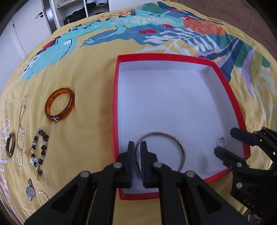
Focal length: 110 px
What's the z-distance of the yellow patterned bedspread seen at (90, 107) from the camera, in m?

It's 0.162 m away.

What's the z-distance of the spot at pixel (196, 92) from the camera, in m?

It's 0.175 m away.

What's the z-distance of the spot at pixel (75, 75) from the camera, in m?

It's 0.197 m away.

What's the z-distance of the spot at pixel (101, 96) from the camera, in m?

It's 0.170 m away.

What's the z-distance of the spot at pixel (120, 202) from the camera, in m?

It's 0.103 m away.

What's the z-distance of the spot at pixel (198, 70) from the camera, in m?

It's 0.192 m away.

